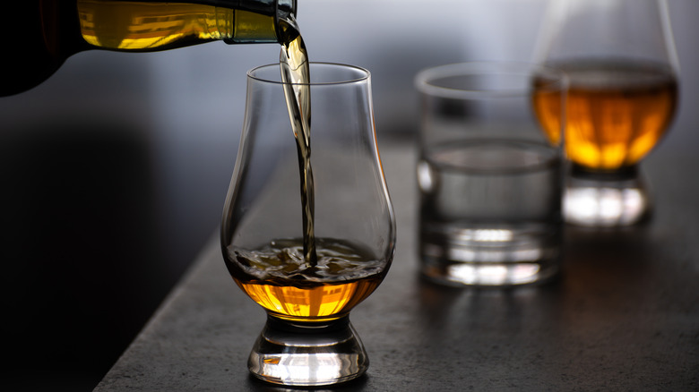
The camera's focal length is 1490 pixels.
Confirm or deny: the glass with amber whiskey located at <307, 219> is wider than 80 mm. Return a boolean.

False

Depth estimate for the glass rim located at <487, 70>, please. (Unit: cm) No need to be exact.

69 cm

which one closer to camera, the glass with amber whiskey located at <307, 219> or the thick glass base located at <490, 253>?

The glass with amber whiskey

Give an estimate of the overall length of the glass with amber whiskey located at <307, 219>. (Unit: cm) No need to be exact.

12 cm

